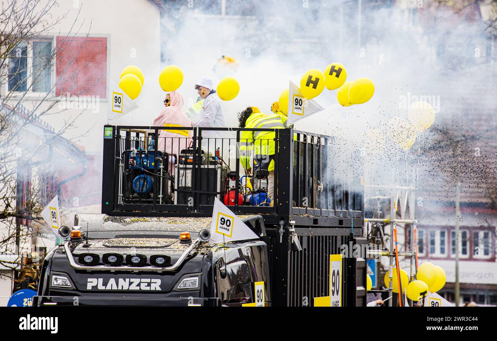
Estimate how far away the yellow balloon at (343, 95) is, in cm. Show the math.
Opposite edges: (346, 81), (346, 106)
True size ≈ 37.7 cm
Apparent size = 106 - 81 = 25 px
Focal length ≈ 1340 px
Distance from the camera = focal length × true size / apparent size = 1340 × 37.7 / 25 = 2020.7 cm
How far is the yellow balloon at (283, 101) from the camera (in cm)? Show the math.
Opposite edges: (286, 88), (284, 114)
True size ≈ 39.2 cm
Apparent size = √((286 - 284)² + (114 - 88)²) = 26 px
Distance from the camera = focal length × true size / apparent size = 1340 × 39.2 / 26 = 2020.3 cm
